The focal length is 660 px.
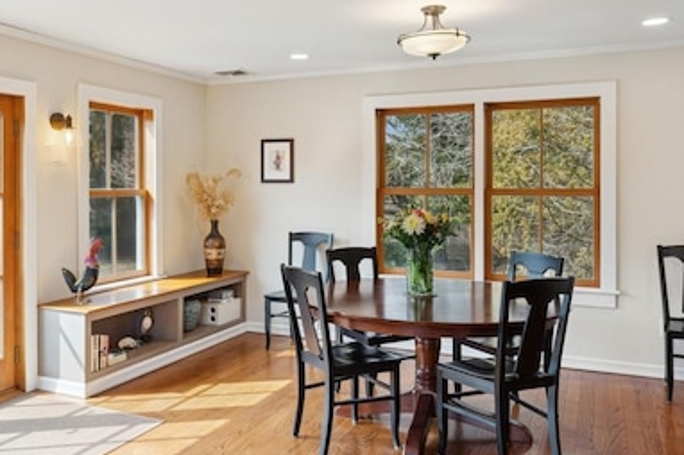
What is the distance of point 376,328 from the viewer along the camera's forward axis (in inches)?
133

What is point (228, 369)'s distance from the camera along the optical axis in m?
4.96

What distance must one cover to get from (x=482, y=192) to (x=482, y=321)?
7.62 feet

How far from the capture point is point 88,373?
4.22 m

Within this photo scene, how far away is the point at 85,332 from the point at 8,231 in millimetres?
837

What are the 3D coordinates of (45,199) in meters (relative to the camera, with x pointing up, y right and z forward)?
(0.19, -2.04, 4.37)

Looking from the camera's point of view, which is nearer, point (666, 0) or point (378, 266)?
point (666, 0)

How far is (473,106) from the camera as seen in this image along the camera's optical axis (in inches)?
217

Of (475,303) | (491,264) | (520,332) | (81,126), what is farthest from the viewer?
(491,264)

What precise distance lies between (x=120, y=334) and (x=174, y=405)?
1.23 m

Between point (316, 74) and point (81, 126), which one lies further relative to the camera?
point (316, 74)

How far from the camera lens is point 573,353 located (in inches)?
210

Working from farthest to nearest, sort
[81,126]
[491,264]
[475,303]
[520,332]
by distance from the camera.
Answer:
[491,264]
[81,126]
[475,303]
[520,332]

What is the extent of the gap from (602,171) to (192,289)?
3276 millimetres

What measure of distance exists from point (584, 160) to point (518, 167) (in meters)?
0.48

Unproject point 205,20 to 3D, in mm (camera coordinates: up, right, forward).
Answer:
(1288, -853, 4004)

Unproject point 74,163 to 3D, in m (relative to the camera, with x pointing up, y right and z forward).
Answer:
(0.46, -1.95, 4.62)

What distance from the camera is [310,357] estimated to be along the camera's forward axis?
145 inches

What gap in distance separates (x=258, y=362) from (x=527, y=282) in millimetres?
2669

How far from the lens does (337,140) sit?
5890 mm

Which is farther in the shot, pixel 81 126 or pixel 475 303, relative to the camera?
pixel 81 126

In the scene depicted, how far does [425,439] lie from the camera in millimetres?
3570

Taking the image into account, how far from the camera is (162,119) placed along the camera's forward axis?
5619mm
